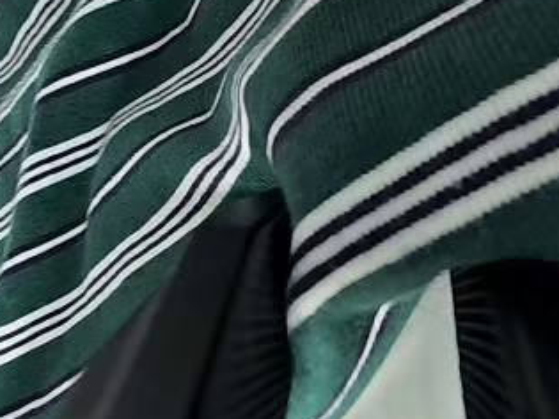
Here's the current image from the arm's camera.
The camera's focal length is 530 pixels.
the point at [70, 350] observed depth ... 15 cm
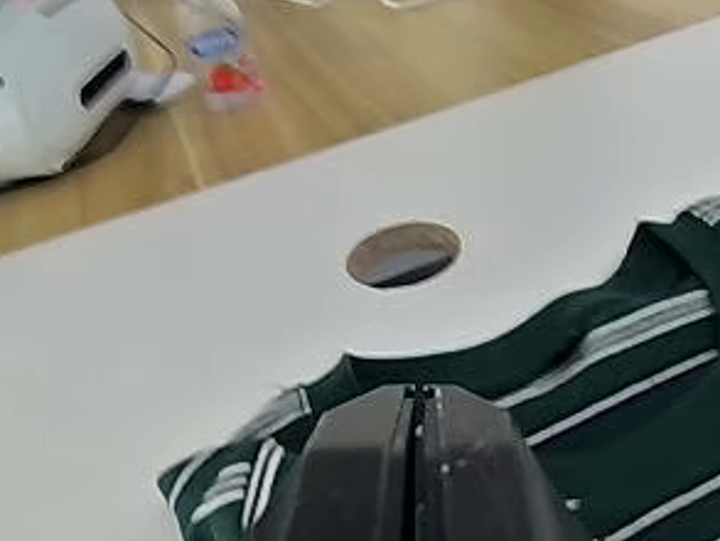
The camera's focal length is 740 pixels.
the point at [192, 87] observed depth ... 59 cm
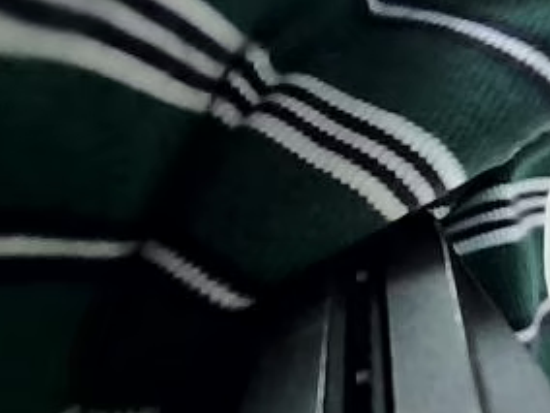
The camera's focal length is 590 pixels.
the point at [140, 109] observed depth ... 7 cm
